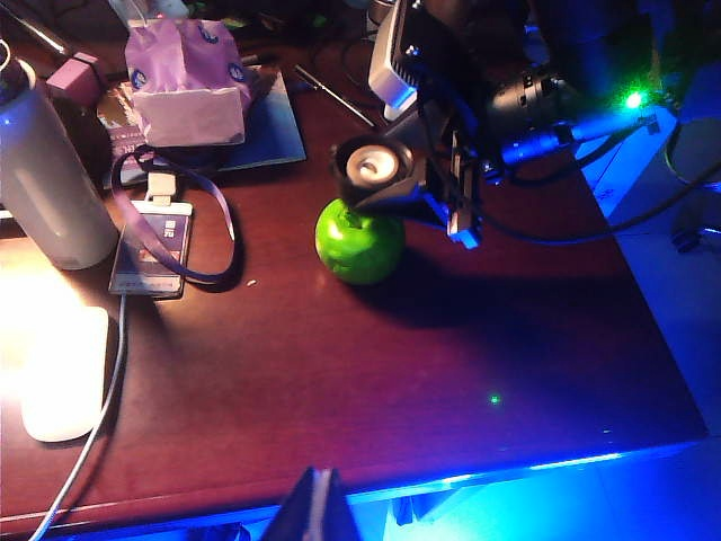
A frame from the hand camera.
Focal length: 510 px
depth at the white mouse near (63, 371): 0.407 m
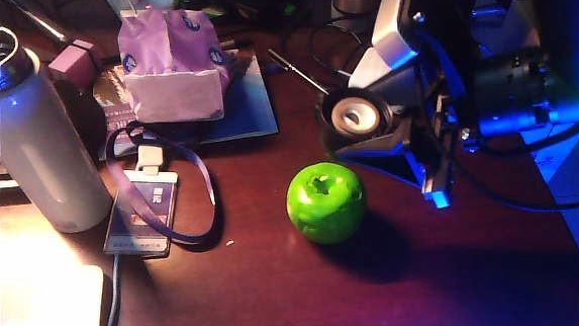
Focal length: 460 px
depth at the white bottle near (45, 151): 0.381 m
